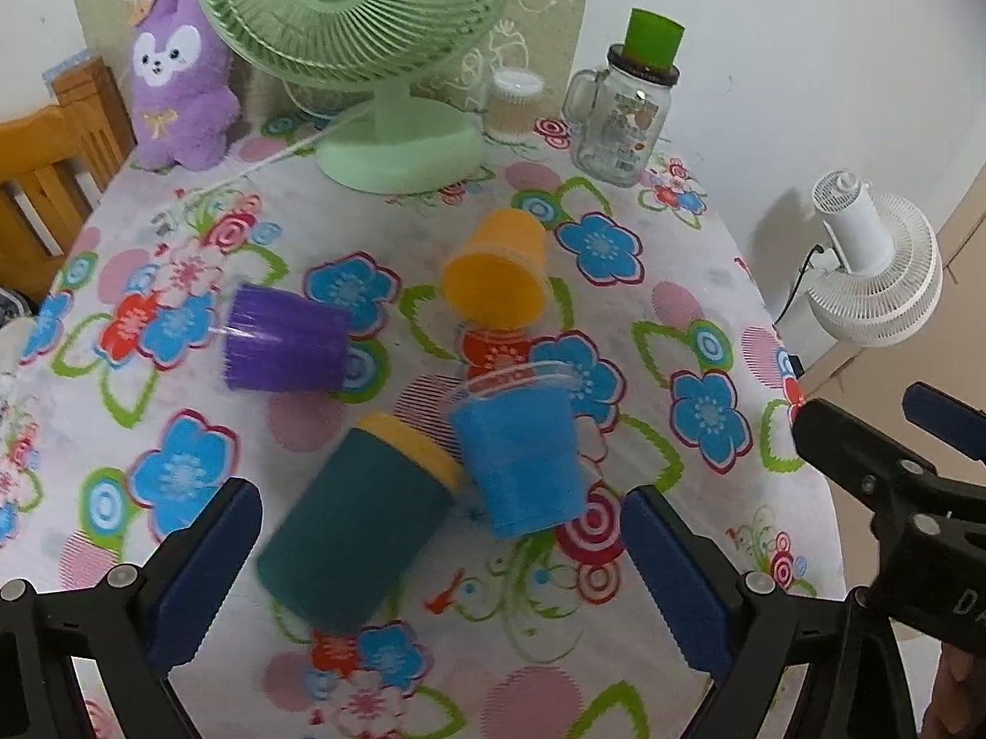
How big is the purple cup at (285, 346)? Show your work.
Actual span: about 6.1 cm
Opposite edges: (282, 392), (290, 291)
Apparent span = sqrt((290 - 282)^2 + (392 - 291)^2) = 101 px
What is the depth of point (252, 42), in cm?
25.1
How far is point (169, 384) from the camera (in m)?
0.285
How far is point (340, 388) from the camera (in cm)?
29.1
